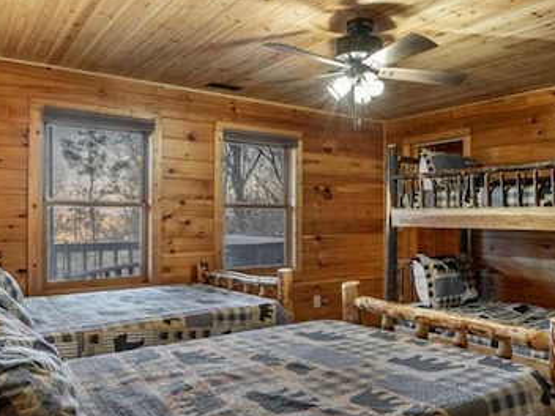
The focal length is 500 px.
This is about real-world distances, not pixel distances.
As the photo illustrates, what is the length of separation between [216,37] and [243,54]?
0.33 metres

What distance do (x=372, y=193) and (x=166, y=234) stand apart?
92.1 inches

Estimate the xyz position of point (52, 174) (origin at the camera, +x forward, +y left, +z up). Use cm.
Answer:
(432, 174, 27)

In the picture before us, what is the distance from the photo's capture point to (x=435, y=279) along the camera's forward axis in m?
4.08

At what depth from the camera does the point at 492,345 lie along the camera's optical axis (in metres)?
3.34

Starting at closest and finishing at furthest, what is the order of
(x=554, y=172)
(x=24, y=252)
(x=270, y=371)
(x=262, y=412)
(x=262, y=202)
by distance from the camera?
(x=262, y=412), (x=270, y=371), (x=554, y=172), (x=24, y=252), (x=262, y=202)

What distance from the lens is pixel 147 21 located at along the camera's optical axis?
122 inches

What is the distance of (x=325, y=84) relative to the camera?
4194mm

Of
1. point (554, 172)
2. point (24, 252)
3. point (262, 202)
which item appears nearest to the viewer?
point (554, 172)

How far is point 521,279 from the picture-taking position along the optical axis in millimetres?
4313

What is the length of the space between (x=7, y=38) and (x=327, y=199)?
303 centimetres

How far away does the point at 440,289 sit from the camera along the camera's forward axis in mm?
4066

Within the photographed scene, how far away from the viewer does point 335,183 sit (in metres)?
5.39

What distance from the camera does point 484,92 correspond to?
431cm

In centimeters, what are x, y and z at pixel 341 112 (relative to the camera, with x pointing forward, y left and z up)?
(534, -70, 103)

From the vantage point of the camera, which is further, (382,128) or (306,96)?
(382,128)

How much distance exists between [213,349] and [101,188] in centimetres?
262

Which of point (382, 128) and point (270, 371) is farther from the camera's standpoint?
point (382, 128)

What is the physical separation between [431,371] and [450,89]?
3.15 metres

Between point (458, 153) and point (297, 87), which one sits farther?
point (458, 153)

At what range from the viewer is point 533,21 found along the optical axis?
8.86ft

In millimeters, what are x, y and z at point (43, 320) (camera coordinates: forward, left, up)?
(3069, 1292, -639)

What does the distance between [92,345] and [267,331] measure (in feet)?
3.20
